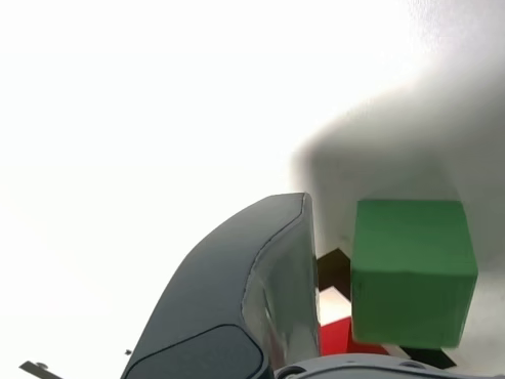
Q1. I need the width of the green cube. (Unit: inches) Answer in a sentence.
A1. It's about 1.5 in across.

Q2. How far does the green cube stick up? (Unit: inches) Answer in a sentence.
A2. It's 1.6 in tall.

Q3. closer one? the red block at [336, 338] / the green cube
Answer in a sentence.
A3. The green cube is in front.

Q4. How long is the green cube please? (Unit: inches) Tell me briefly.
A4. Roughly 2.2 in.

